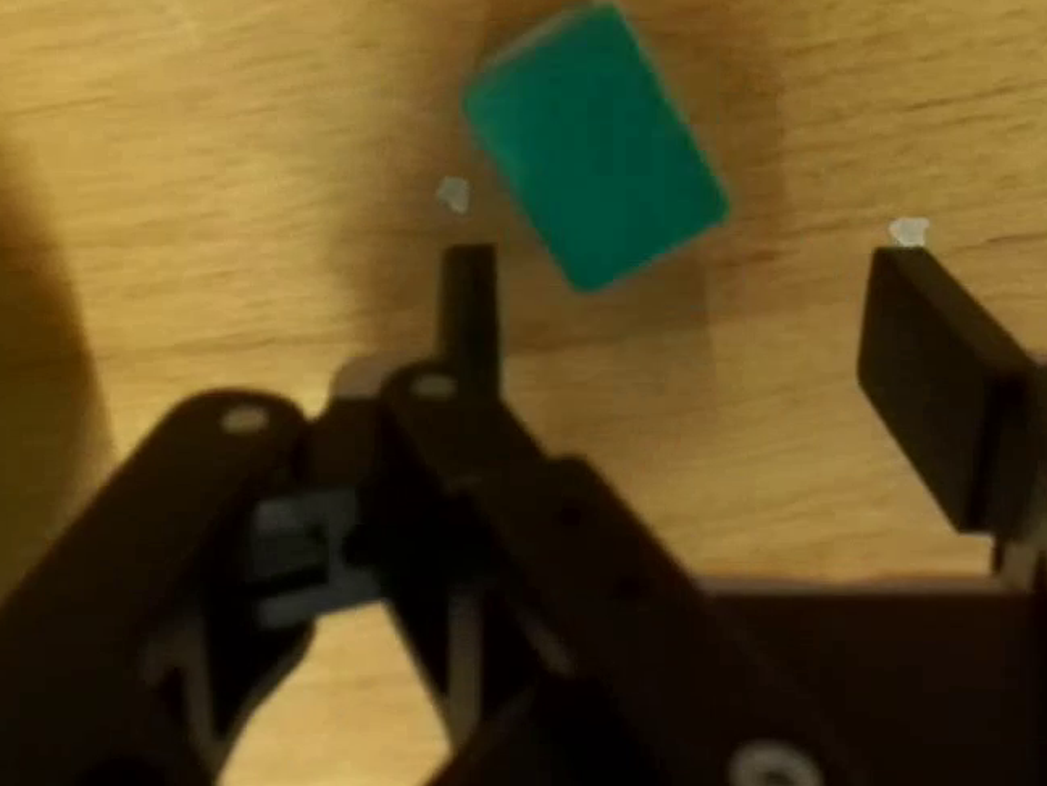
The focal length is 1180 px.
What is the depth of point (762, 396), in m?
0.20
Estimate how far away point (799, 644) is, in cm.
8.8
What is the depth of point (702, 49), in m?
0.18
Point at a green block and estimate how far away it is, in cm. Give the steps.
Pixel: (567, 104)
Edges: (527, 35), (654, 258)
Size in the image = √((654 - 527)² + (258 - 35)²) = 257 px
True size ≈ 3.4 cm
Distance from the camera = focal length · true size / size in the image = 1180 · 3.4 / 257 = 15.6 cm
